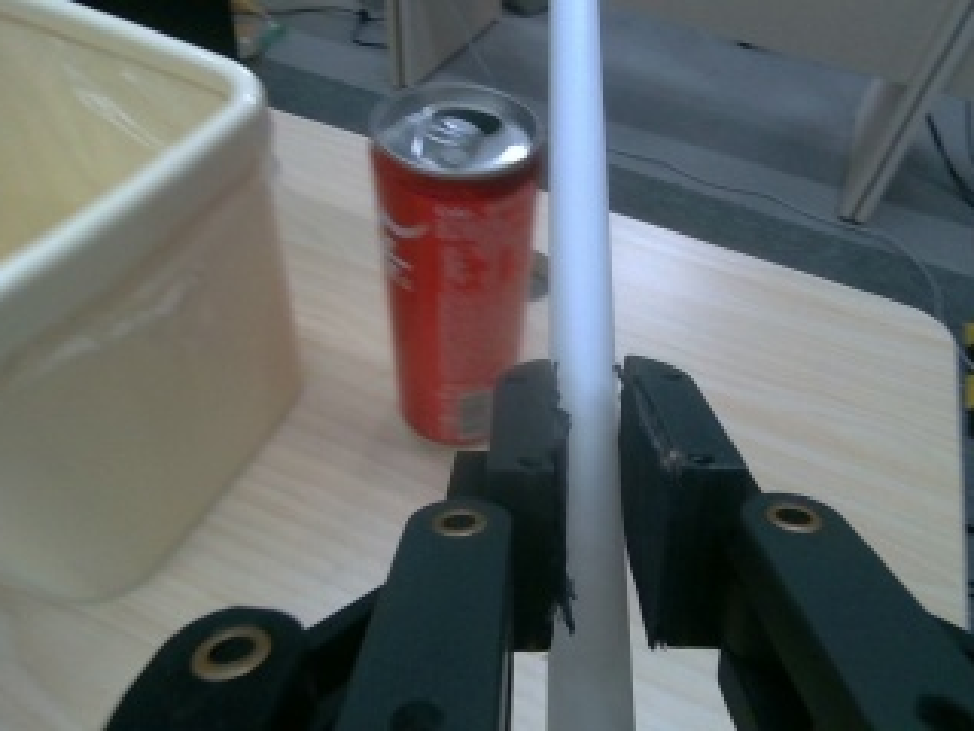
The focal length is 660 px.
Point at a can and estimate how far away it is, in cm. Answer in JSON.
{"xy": [458, 260], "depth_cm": 21.8}
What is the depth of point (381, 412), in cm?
31.5
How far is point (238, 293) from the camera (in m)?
0.237
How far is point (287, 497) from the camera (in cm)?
28.3
